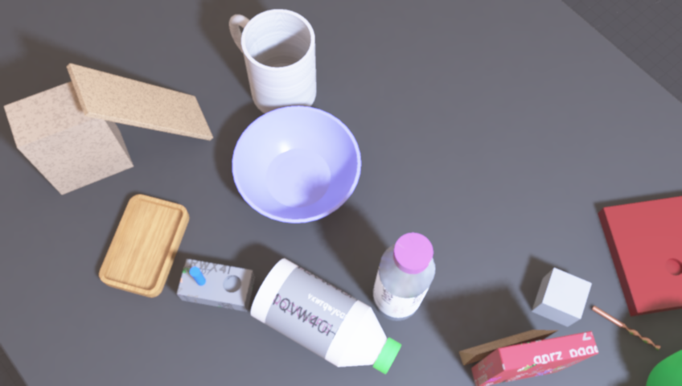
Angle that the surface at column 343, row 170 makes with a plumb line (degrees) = 40
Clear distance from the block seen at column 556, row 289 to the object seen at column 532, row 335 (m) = 0.016
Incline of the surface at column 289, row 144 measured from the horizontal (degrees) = 37
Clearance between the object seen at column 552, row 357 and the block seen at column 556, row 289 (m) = 0.032
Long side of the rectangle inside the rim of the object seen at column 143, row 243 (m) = 0.087
